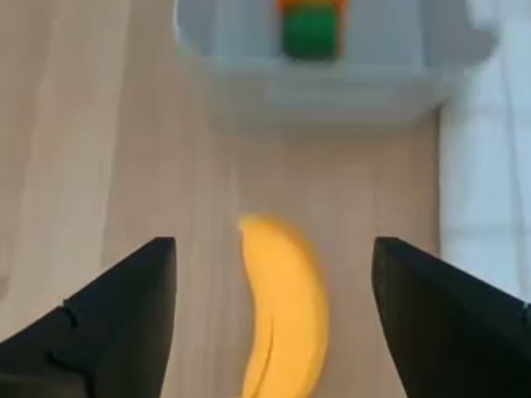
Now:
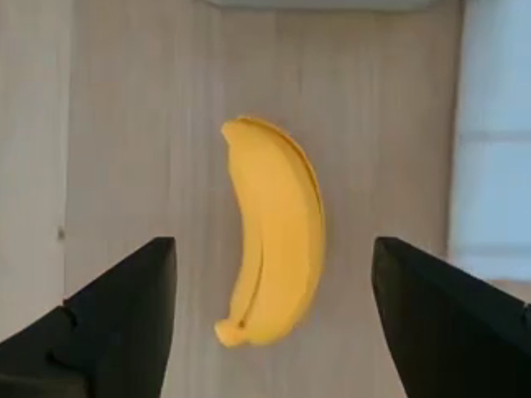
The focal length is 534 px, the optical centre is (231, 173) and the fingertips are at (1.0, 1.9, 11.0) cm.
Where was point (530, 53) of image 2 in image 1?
[496, 164]
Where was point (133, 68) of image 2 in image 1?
[164, 177]
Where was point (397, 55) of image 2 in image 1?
[387, 169]
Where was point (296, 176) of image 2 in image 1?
[303, 263]
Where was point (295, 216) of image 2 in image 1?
[301, 298]
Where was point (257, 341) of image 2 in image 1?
out of view
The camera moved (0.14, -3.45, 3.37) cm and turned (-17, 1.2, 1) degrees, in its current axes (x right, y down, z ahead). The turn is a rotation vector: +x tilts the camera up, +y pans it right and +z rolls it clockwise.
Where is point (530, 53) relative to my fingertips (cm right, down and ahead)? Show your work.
In image 1: (496, 164)
Lens distortion: small
Without the rotation = (496, 164) rotated by (17, -1.2, -1) degrees = (494, -4)
Parallax in y = -4 - 53 = -57 px
Pixels from centre = -4 - 173 = -177 px
Depth = (focal length · move down - pixels from centre · move ahead) / parallax = (534 · (-3.45) - (-177) · 3.37) / (-57) = (-1842.3 - (-596.49)) / (-57) = -1245.81 / (-57) = 21.9 cm
Right of the camera = (x - centre x) · depth / focal length = (530 - 231) · 21.9 / 534 = 12.3 cm
Down from the camera = (y - centre y) · depth / focal length = (53 - 173) · 21.9 / 534 = -4.9 cm
Offset = (right, down, depth) - fingertips = (12.3, -4.9, 21.9) - (1.0, 1.9, 11.0) = (11.3, -6.8, 10.9) cm
Between the fingers? no
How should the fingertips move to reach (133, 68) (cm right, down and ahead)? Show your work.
In image 1: (164, 177)
Lens distortion: small
Without the rotation = (164, 177) rotated by (17, -1.2, -1) degrees = (148, 15)
Parallax in y = 15 - 68 = -53 px
Pixels from centre = 15 - 173 = -158 px
Depth = (focal length · move down - pixels from centre · move ahead) / parallax = (534 · (-3.45) - (-158) · 3.37) / (-53) = (-1842.3 - (-532.46)) / (-53) = -1309.84 / (-53) = 24.7 cm
Right of the camera = (x - centre x) · depth / focal length = (133 - 231) · 24.7 / 534 = -4.5 cm
Down from the camera = (y - centre y) · depth / focal length = (68 - 173) · 24.7 / 534 = -4.9 cm
Offset = (right, down, depth) - fingertips = (-4.5, -4.9, 24.7) - (1.0, 1.9, 11.0) = (-5.5, -6.8, 13.7) cm
Between the fingers? no
